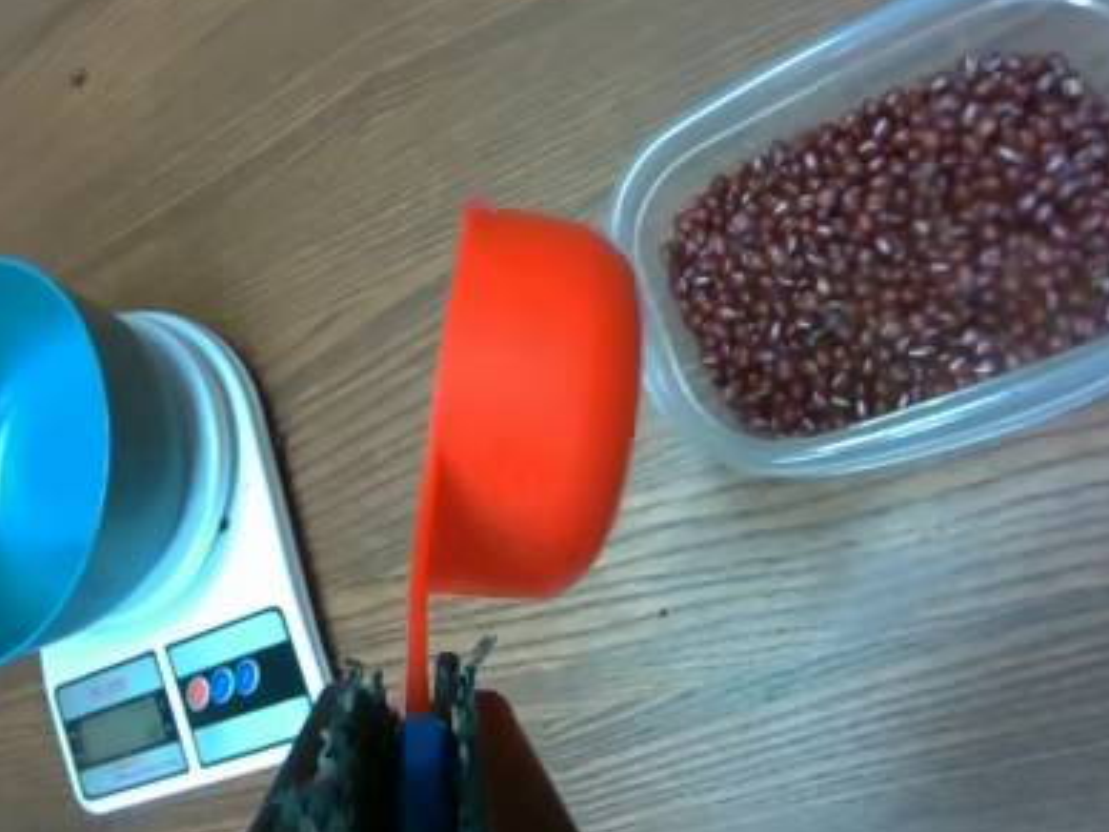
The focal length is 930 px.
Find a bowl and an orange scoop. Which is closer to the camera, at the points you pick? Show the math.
Bowl: pixel (1076, 4), depth ≈ 24.6 cm
Orange scoop: pixel (530, 433), depth ≈ 11.0 cm
Comparison: 11.0 < 24.6
Answer: orange scoop
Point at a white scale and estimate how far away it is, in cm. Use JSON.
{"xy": [187, 679], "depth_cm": 40.8}
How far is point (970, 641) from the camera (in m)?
0.294
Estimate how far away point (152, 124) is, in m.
0.493
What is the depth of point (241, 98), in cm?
46.6
